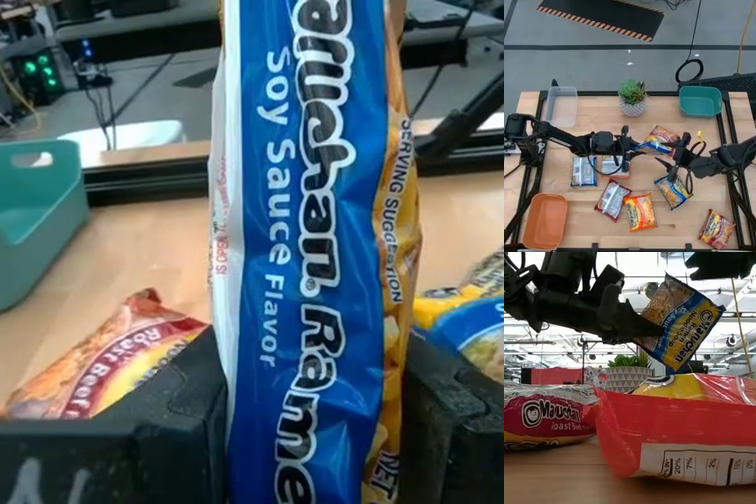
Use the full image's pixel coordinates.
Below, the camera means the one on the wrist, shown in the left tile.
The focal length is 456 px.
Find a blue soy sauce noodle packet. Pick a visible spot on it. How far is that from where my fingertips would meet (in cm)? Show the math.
Where the fingertips would meet: pixel (302, 336), depth ≈ 11.0 cm
Blue soy sauce noodle packet: pixel (313, 239), depth ≈ 6.8 cm
Ahead = object depth - fingertip depth = 6.8 - 11.0 = -4.2 cm
Right of the fingertips ≈ -0.2 cm
Down from the fingertips ≈ -2.2 cm
Total distance = sqrt(ahead^2 + right^2 + down^2) = sqrt((-4.2)^2 + (-0.2)^2 + (-2.2)^2) = 4.7 cm
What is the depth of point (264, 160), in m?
0.070
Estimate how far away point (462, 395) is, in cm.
6.5
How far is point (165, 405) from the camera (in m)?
0.062
